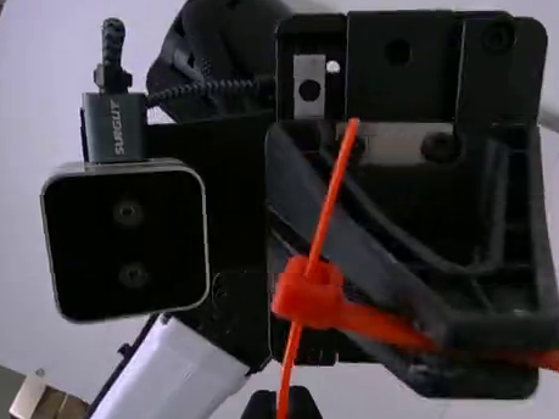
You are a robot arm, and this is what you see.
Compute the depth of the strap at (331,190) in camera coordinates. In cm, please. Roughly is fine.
Roughly 8 centimeters from the viewpoint.
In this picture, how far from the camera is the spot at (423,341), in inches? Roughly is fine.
2 inches from the camera.
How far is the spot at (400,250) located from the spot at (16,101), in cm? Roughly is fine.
91 centimeters or so.
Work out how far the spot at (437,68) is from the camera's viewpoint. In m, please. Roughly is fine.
The spot at (437,68) sits about 0.12 meters away.
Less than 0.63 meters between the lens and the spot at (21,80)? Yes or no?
no
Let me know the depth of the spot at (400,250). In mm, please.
Depth: 74 millimeters.
